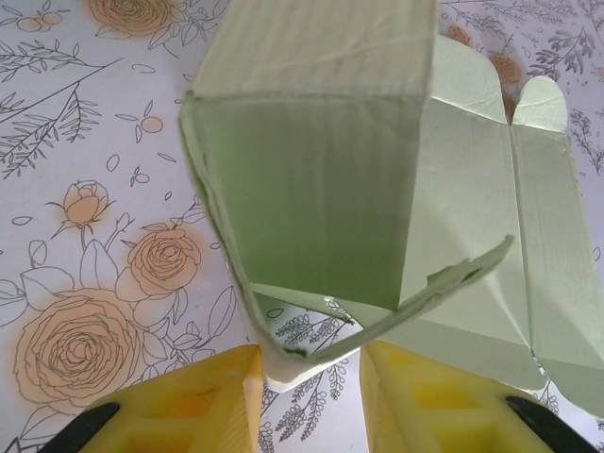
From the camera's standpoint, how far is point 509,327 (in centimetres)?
17.1

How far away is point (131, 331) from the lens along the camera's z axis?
132 millimetres

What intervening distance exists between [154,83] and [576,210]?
0.24 meters

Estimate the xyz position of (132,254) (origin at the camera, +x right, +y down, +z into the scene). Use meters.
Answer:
(-0.067, 0.011, 0.143)

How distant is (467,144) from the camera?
215mm

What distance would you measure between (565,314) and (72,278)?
22.0 centimetres

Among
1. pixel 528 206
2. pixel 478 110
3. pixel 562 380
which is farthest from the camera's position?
pixel 478 110

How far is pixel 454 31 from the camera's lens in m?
0.26

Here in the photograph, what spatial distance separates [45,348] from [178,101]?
11.8 cm

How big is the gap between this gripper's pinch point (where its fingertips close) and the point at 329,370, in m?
0.06

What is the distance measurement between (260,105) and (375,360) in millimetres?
57

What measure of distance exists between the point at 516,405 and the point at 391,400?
2.1cm

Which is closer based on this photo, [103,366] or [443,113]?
[103,366]

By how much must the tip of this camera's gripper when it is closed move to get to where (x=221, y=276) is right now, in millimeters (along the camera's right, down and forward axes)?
(-36, -14, 55)

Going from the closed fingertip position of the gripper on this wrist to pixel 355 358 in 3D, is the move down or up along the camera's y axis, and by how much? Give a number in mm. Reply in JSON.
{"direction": "down", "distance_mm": 19}

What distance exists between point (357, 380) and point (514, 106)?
21.1 centimetres

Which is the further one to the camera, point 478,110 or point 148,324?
point 478,110

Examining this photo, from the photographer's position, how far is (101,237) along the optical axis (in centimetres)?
14.2

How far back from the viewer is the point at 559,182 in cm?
21.9

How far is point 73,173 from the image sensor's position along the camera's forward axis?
0.490 ft

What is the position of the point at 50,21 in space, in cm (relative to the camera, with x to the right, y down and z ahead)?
(-12.3, -9.9, 17.6)

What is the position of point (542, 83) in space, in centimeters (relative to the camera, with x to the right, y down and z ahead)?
(15.2, -9.2, 23.3)

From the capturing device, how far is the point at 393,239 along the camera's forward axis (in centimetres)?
7.4

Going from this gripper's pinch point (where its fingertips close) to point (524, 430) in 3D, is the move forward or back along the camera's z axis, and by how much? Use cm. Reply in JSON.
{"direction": "back", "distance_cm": 4.0}

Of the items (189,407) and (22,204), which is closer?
(189,407)

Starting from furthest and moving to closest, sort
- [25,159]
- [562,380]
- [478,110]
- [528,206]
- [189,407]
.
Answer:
[478,110], [528,206], [562,380], [25,159], [189,407]

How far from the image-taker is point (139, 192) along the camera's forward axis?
153 mm
